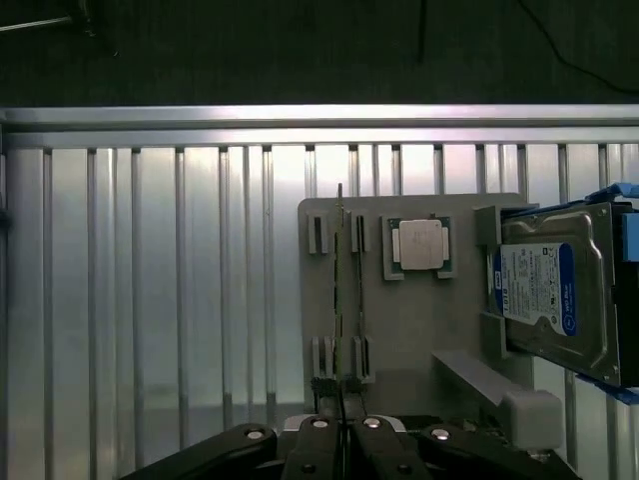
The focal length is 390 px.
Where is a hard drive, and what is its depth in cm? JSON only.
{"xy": [564, 287], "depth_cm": 24.8}
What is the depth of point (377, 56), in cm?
123.4
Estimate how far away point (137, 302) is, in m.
0.353
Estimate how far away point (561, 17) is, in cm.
128.0
